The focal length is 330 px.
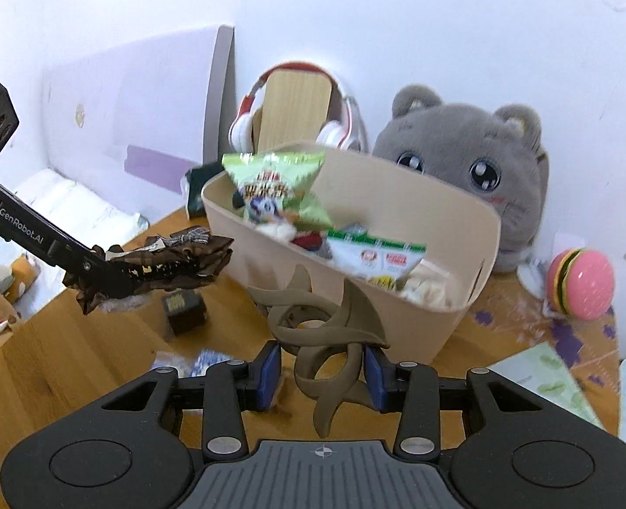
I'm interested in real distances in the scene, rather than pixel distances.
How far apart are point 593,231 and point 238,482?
1.838ft

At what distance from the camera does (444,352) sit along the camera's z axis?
0.330 metres

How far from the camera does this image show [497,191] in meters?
0.386

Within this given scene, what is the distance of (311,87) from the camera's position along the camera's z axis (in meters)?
0.499

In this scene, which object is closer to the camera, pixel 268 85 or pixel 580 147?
pixel 580 147

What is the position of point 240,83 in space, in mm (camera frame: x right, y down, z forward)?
(-153, -360, 609)

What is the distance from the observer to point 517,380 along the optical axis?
0.962ft

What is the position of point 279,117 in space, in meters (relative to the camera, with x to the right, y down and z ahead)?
(-0.062, -0.248, 0.552)

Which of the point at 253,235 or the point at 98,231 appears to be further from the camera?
the point at 98,231

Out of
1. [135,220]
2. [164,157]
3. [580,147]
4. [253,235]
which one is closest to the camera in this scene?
[253,235]

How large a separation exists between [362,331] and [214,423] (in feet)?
0.267

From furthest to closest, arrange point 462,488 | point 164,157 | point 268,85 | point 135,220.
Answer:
point 135,220 → point 164,157 → point 268,85 → point 462,488

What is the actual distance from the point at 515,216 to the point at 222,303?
0.403 metres

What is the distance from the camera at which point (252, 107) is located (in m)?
0.595

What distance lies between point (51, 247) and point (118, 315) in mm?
242

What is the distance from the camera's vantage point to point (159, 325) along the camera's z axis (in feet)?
1.133

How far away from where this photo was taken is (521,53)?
0.316 m

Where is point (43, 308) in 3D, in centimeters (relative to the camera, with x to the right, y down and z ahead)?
(-38.6, 6.9, 34.5)

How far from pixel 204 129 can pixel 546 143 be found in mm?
614

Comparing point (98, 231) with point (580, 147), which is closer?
point (580, 147)

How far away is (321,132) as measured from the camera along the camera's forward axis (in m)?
0.498

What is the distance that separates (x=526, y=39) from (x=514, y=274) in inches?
13.86

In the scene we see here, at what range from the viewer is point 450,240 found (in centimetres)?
38.9
